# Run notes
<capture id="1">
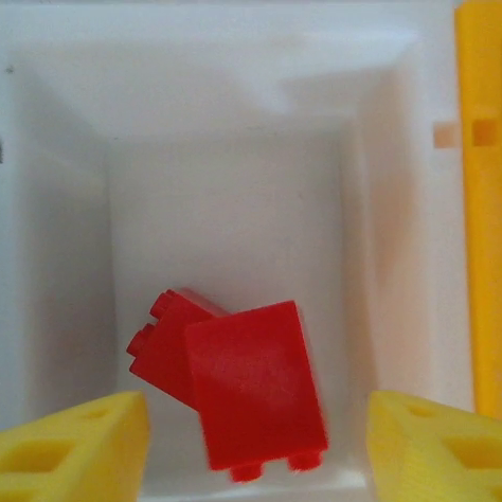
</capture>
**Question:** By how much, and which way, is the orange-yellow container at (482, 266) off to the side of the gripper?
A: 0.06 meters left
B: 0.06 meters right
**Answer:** B: 0.06 meters right

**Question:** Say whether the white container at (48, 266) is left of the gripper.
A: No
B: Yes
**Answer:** B: Yes

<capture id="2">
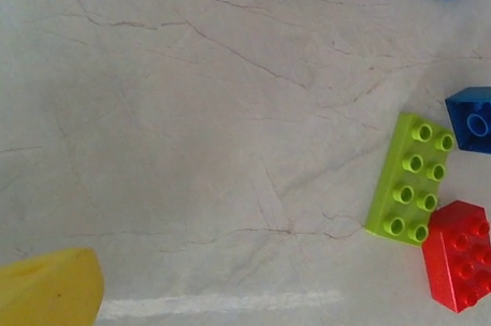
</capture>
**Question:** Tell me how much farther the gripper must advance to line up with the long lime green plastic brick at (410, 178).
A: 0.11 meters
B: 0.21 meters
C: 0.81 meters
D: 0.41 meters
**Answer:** A: 0.11 meters

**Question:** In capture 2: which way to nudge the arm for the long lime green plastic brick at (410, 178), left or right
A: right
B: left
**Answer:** A: right

